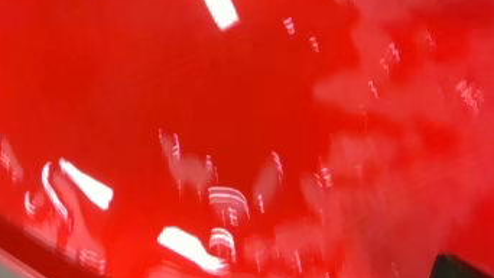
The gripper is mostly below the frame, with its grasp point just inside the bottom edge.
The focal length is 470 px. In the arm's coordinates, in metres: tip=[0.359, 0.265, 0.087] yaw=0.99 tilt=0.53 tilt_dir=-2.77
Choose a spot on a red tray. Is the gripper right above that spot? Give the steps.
Red tray: at (345, 70)
Going straight down, the gripper lands at: (306, 168)
Offset right in the image: about 0.013 m
Offset up in the image: about 0.037 m
Image right, in the arm's axes = (cos(yaw), sin(yaw)) = (cos(0.99), sin(0.99)) = (0.549, 0.836)
Image up, in the arm's axes = (-sin(yaw), cos(yaw)) = (-0.836, 0.549)
Move = offset right * image right + offset up * image up = 0.013 * (0.549, 0.836) + 0.037 * (-0.836, 0.549) = (-0.024, 0.031) m
Target = tip + move = (0.359, 0.265) + (-0.024, 0.031) = (0.335, 0.296) m
Length of the move = sqrt((-0.024)^2 + 0.031^2) = 0.039 m
Lined up (within 0.02 m)? 0.039 >= 0.02, so no
